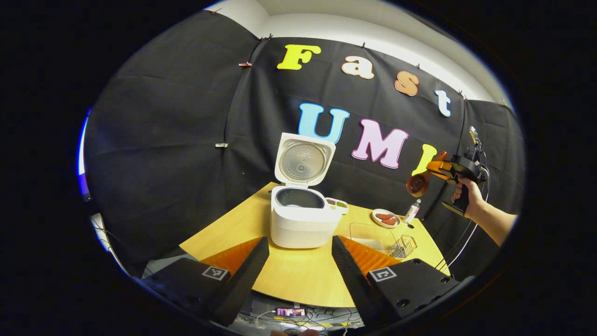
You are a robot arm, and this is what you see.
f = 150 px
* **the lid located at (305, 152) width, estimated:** 24 cm
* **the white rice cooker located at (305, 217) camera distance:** 42 cm
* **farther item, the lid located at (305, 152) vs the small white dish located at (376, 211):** the small white dish
